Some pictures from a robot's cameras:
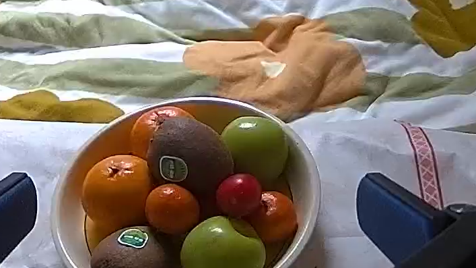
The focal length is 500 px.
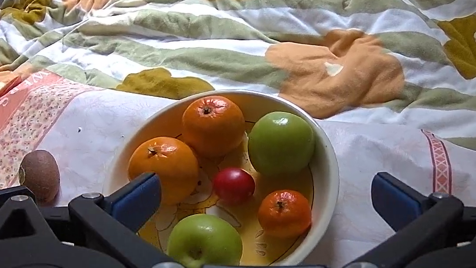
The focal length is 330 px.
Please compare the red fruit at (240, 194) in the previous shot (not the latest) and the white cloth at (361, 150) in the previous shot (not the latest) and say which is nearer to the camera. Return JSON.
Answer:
{"result": "red fruit"}
